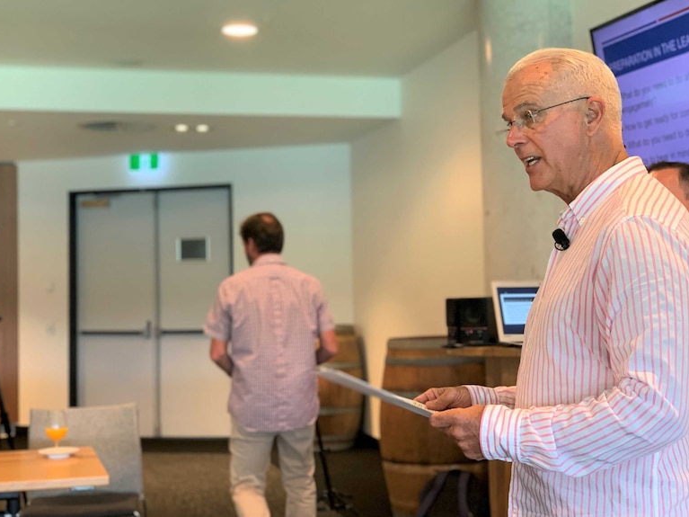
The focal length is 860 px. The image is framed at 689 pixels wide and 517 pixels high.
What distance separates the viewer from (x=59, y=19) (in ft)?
14.7

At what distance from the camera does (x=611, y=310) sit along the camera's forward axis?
118 cm

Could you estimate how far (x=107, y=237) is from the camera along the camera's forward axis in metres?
7.70

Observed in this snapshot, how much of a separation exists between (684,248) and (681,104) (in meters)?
1.71

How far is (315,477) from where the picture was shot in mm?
5553

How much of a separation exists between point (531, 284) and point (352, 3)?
1.92 metres

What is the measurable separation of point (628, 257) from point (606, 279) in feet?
0.15

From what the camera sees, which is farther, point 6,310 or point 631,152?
point 6,310

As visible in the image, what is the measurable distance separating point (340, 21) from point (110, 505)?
2737mm

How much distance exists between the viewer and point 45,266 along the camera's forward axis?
768 cm

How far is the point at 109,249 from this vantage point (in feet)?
25.2

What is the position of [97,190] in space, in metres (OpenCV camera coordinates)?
(-2.20, -0.61, 7.66)

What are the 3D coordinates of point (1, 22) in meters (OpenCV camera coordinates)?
(-1.80, -1.24, 4.51)

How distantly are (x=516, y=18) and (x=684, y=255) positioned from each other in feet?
8.36

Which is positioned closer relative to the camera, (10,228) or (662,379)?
(662,379)

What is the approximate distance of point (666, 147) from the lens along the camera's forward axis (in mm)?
2787

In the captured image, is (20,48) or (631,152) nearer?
(631,152)

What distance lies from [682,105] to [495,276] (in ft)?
4.02

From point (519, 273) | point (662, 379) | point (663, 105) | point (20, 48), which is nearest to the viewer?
point (662, 379)

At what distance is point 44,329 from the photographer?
25.2 ft

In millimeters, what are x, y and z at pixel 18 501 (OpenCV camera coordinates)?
(-1045, 778, 2754)

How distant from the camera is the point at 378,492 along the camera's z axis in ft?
16.9

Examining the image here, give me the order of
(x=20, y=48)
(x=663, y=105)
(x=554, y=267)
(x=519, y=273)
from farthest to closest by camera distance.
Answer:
(x=20, y=48)
(x=519, y=273)
(x=663, y=105)
(x=554, y=267)
